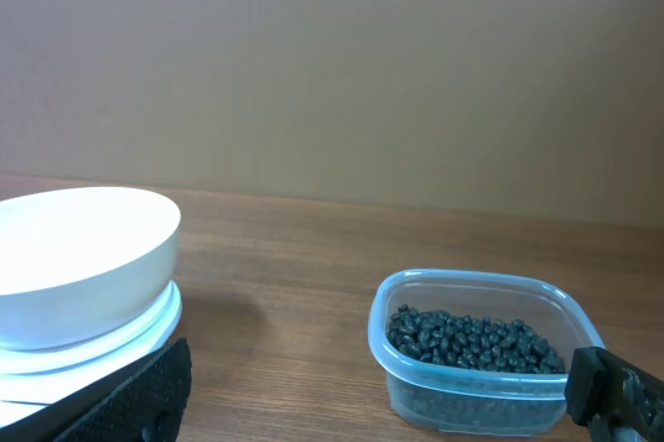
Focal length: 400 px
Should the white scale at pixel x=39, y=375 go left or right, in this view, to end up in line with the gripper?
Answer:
right
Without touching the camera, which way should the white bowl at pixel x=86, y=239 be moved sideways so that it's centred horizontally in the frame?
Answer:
right
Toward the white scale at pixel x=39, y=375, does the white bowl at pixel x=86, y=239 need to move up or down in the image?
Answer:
down
